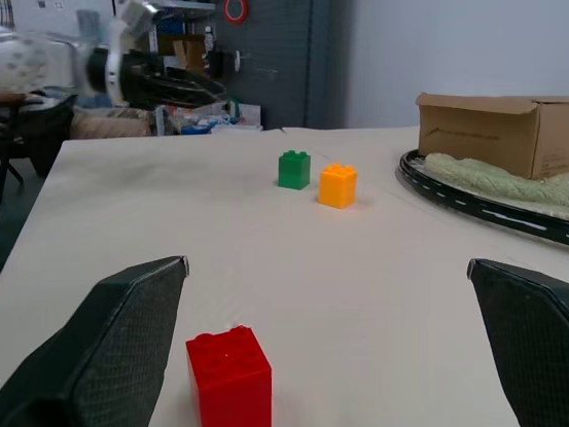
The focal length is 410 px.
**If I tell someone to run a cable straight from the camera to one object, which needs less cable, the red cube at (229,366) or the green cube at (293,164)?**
The red cube

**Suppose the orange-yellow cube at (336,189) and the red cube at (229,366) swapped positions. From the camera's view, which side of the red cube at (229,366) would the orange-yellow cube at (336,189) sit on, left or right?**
Left

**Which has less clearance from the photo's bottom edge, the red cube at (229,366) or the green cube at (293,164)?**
The red cube

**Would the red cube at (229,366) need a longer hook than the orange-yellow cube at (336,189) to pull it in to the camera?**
No

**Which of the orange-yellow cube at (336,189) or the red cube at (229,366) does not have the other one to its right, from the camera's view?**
The orange-yellow cube

